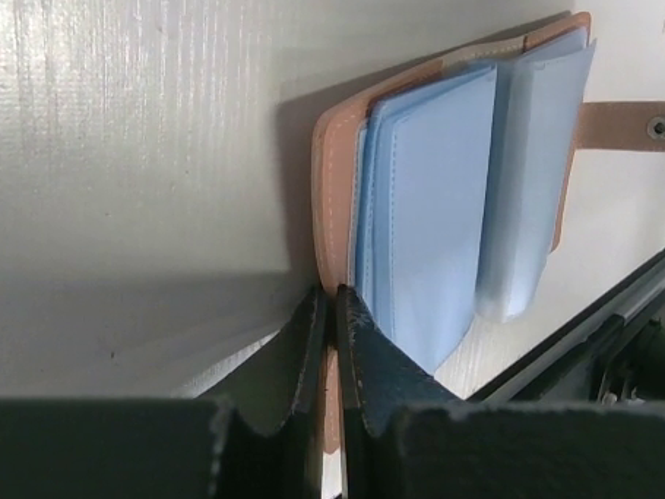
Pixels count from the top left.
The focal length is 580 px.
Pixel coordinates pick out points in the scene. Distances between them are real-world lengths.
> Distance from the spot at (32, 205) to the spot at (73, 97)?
around 18 mm
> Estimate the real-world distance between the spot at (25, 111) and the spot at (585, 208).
around 277 mm
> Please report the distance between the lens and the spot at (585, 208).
around 297 mm
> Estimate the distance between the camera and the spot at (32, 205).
around 90 mm
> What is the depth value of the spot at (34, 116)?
around 86 mm
